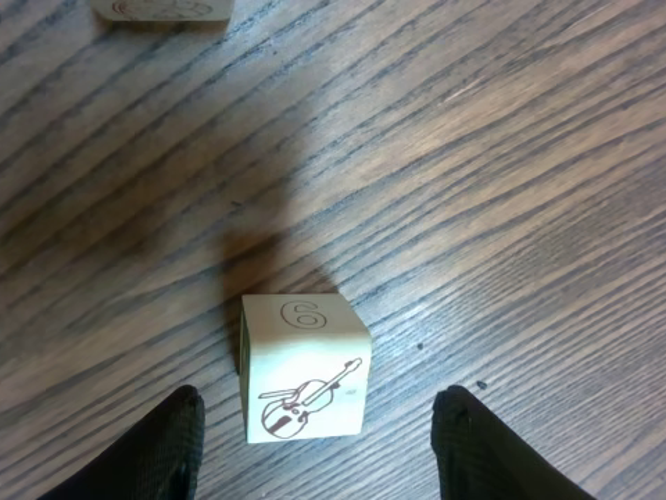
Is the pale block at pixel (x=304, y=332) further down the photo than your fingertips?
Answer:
No.
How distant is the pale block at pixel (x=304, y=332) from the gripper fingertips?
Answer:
0.020m, roughly.
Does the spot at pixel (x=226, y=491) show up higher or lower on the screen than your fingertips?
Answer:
In the photo, the spot at pixel (x=226, y=491) appears lower than the fingertips.
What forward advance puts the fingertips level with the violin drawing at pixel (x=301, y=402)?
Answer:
0.014m forward.
